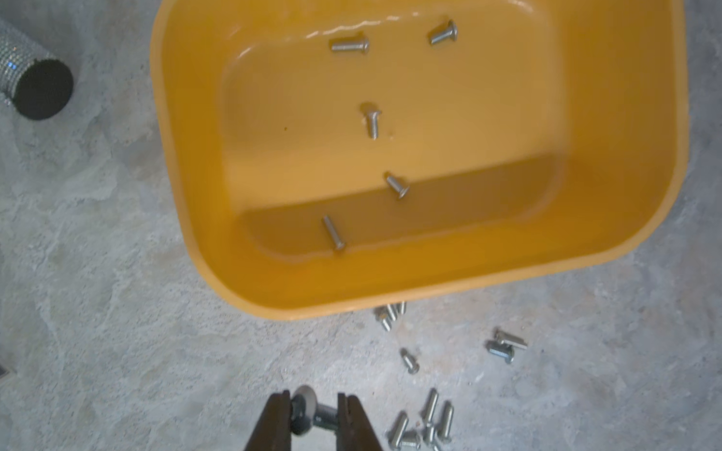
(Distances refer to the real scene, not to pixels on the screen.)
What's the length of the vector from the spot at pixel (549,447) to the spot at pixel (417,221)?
0.183 metres.
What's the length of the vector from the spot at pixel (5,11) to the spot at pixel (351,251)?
0.254 metres.
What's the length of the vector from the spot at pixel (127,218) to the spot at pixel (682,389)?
0.399 metres.
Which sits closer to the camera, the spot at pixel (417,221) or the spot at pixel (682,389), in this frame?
The spot at pixel (417,221).
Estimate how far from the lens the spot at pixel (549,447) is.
0.254 metres.
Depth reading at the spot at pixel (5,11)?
0.169 metres.
